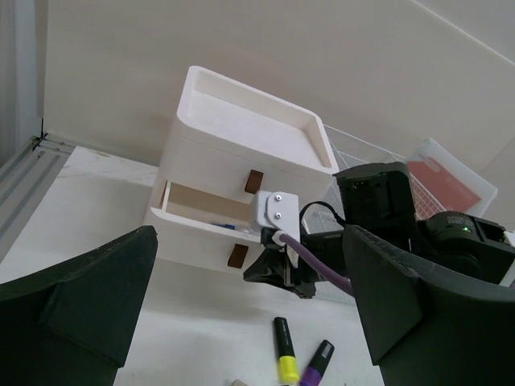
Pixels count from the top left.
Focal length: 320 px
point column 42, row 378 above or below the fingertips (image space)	below
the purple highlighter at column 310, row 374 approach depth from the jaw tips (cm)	0.9
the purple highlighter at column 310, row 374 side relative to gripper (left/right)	right
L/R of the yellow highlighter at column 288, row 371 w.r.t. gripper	right
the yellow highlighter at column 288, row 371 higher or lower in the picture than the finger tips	lower
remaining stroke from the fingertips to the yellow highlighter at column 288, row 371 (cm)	1.0
